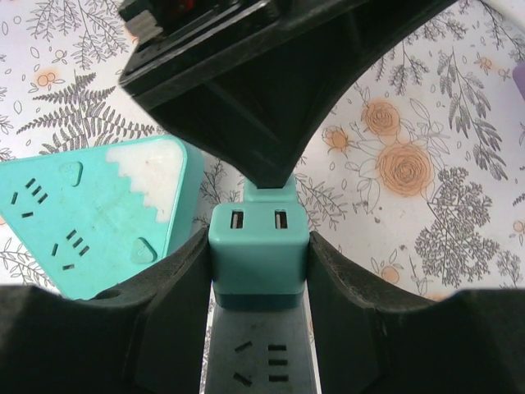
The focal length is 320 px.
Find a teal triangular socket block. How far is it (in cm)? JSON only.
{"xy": [99, 213], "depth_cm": 18.9}
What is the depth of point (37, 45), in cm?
24.8
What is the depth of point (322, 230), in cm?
22.9
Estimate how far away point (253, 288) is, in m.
0.138
